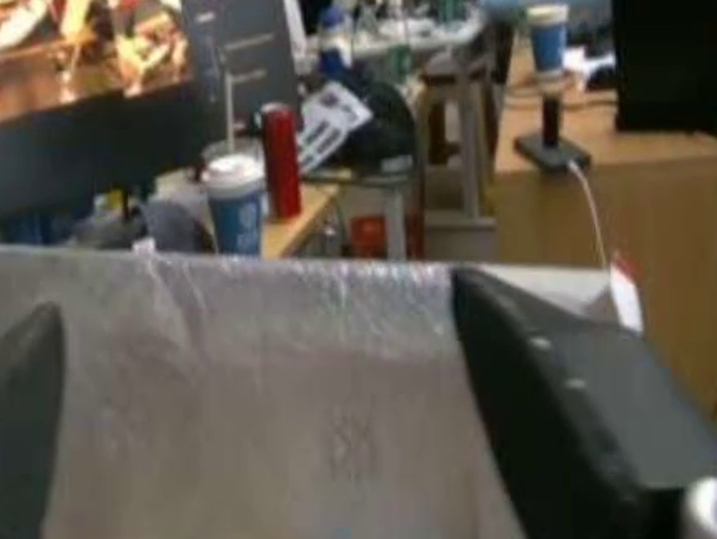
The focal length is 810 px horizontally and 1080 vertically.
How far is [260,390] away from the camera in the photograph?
0.358 m

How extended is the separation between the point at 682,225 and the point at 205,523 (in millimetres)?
1207

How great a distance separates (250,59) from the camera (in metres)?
1.387

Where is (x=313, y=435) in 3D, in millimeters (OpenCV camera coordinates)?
(-20, 54, 354)

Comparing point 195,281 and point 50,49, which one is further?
point 50,49

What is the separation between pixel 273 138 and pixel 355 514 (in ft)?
3.344

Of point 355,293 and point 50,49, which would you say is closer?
point 355,293

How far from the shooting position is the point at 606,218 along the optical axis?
144.4 cm

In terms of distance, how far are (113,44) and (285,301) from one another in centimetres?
103.3

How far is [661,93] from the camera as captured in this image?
1.471 meters

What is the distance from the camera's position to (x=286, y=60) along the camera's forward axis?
1.421m

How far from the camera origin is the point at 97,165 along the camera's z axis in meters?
1.276

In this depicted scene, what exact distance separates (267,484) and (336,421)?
42mm

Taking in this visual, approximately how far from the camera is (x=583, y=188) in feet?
4.708

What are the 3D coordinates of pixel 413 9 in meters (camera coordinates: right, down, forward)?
(0.169, -0.647, 2.786)

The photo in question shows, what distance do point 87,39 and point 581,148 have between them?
843mm

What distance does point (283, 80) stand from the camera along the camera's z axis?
141.9 centimetres

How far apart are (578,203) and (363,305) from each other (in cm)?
116.4

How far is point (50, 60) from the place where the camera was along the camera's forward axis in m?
1.225

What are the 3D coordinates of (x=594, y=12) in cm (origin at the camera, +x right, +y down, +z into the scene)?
(61.0, -51.2, 232.5)
